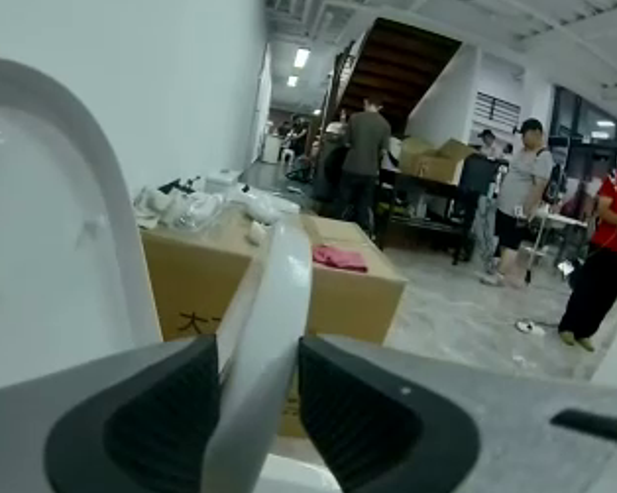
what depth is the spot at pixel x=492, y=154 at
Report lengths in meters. 3.76 m
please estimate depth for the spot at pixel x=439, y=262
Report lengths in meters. 3.31 m
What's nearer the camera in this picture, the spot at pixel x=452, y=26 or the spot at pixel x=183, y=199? the spot at pixel x=183, y=199
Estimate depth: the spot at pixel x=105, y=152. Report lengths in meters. 0.28 m
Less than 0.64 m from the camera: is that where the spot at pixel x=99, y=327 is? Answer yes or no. yes
